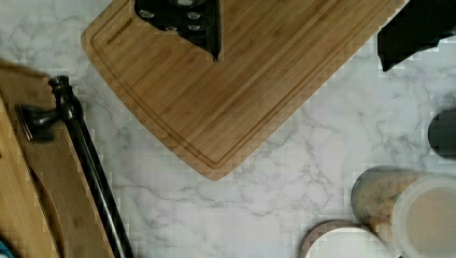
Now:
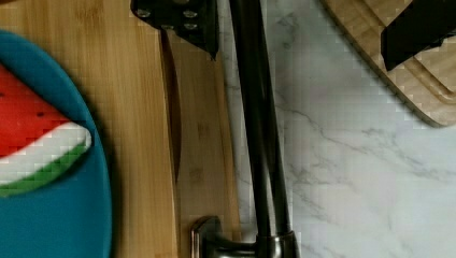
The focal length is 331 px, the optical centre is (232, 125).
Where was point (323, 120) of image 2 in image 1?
[157, 188]
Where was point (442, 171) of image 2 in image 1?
[224, 202]
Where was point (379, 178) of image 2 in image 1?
[194, 214]
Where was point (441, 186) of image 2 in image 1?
[225, 210]
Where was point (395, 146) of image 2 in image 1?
[198, 194]
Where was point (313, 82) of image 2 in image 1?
[146, 166]
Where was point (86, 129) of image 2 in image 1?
[8, 255]
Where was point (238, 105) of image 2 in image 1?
hidden
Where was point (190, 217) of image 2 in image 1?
out of view
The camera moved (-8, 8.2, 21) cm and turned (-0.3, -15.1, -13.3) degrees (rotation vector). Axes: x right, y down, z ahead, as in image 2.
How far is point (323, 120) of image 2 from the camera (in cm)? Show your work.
Same point in image 1: (157, 188)
Lens distortion: small
Corrected for the turn = (157, 188) rotated by (0.3, 15.1, 13.3) degrees = (233, 176)
Parallax in x = 233 - 323 = -90 px
Pixels from centre = 233 - 232 = 1 px
Depth = (focal length · move right - pixels from centre · move ahead) / parallax = (331 · (-8) - 1 · 21) / (-90) = (-2648 - 21) / (-90) = -2669 / (-90) = 29.7 cm
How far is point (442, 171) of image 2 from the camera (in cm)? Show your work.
Same point in image 1: (224, 202)
Lens distortion: small
Corrected for the turn = (224, 202) rotated by (0.3, 15.1, 13.3) degrees = (294, 208)
Parallax in x = 294 - 442 = -148 px
Pixels from centre = 294 - 232 = 62 px
Depth = (focal length · move right - pixels from centre · move ahead) / parallax = (331 · (-8) - 62 · 21) / (-148) = (-2648 - 1302) / (-148) = -3950 / (-148) = 26.7 cm
